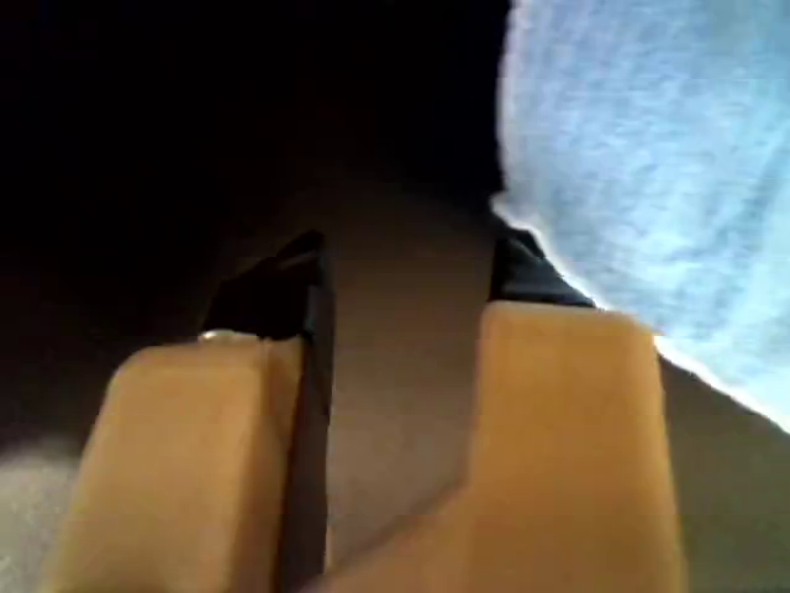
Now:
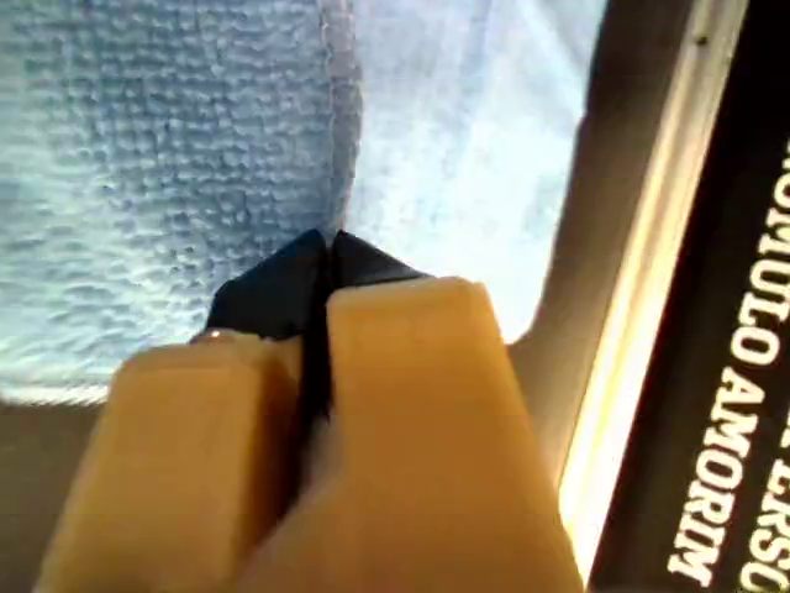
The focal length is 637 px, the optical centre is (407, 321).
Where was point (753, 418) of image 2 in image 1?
out of view
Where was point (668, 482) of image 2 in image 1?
out of view
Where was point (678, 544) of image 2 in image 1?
out of view
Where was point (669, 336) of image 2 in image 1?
out of view
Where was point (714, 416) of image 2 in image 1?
out of view
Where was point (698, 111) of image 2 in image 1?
out of view
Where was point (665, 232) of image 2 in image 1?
out of view
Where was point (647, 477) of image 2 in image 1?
out of view
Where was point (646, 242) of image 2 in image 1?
out of view
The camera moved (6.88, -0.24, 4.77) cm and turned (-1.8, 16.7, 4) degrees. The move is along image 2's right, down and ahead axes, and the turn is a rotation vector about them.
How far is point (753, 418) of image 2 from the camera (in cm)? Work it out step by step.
Match in image 1: out of view, so can't triangulate
Depth by eye: about 41.8 cm
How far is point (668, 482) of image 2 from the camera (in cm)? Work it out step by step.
Match in image 1: out of view, so can't triangulate
Depth by eye: about 44.8 cm
